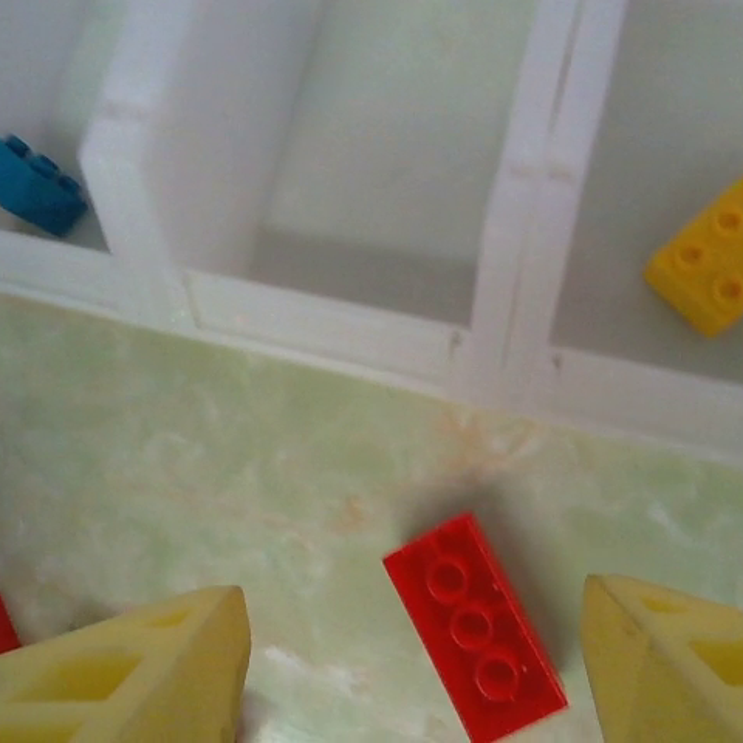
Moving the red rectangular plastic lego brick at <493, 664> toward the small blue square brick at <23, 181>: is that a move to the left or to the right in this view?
Left.

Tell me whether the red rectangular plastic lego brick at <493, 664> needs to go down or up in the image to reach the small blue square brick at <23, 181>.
Up.

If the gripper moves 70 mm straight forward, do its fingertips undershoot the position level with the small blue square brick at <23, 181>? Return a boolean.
True

